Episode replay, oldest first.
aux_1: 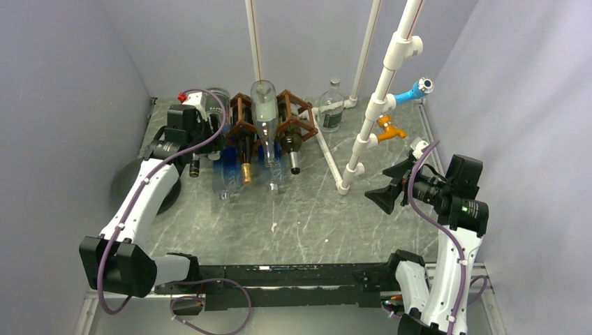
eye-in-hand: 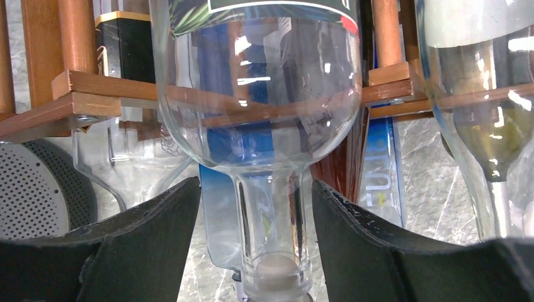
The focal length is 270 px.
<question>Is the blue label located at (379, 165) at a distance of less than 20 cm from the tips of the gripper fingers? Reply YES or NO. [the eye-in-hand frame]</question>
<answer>NO</answer>
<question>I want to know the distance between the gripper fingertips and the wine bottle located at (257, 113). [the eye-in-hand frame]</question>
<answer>roughly 6.0 cm</answer>
